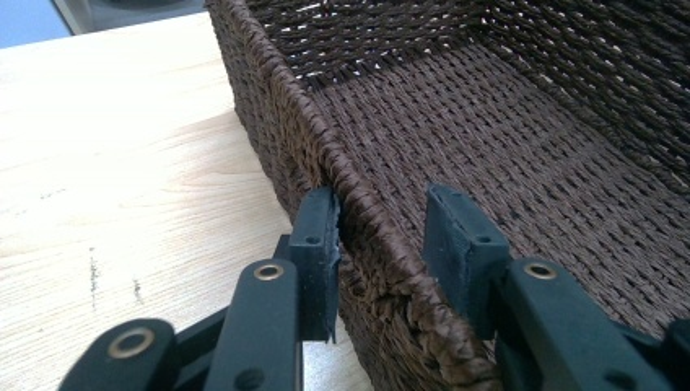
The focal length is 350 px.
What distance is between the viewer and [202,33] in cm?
36.1

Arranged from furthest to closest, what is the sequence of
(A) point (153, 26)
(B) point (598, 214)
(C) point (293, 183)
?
(A) point (153, 26), (B) point (598, 214), (C) point (293, 183)

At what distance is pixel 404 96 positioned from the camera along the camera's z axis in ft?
0.927

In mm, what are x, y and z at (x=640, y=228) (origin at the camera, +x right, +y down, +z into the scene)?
(180, 20, 213)

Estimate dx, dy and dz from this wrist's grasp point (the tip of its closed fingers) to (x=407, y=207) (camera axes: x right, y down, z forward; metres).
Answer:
(0.029, 0.000, 0.107)

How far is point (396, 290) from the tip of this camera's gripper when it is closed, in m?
0.035

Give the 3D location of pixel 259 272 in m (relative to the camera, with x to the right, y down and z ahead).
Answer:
(-0.017, 0.015, 0.070)

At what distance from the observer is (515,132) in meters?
0.262

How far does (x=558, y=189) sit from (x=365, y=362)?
16.8cm

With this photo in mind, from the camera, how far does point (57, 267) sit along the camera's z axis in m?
0.197

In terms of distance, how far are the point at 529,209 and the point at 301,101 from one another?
172 mm

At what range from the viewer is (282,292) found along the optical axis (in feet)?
0.211

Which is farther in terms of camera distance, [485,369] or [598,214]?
[598,214]

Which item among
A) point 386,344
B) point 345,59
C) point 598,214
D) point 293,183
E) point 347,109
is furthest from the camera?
point 345,59

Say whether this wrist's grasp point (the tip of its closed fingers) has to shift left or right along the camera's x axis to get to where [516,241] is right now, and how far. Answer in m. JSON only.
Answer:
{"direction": "right", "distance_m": 0.091}

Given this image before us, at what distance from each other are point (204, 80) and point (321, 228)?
0.926 ft

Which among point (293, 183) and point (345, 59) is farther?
point (345, 59)

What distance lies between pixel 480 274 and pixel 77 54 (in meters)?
0.408

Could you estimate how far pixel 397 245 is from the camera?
0.263 feet

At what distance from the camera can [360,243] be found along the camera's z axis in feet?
0.307

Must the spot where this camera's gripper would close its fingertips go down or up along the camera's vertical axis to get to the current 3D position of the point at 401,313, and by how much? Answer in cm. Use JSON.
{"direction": "down", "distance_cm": 2.0}

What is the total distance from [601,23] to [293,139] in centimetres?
25.2

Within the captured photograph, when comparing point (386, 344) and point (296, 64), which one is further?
point (296, 64)

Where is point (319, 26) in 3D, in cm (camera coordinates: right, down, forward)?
(-2.0, -13.0, 27.2)

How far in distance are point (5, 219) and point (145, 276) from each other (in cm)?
10.3

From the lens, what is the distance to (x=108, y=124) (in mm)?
271

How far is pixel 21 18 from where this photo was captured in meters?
1.097
